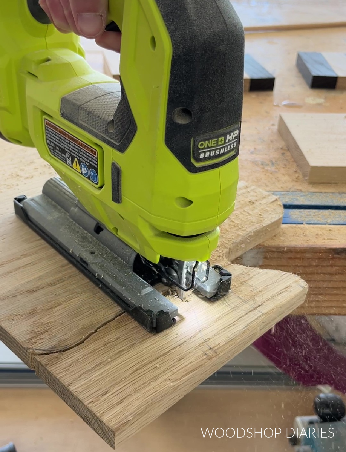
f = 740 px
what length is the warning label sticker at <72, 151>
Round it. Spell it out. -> Six centimetres
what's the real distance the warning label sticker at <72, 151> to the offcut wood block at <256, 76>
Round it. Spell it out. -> Forty-two centimetres
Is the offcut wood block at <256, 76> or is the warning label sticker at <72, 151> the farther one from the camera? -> The offcut wood block
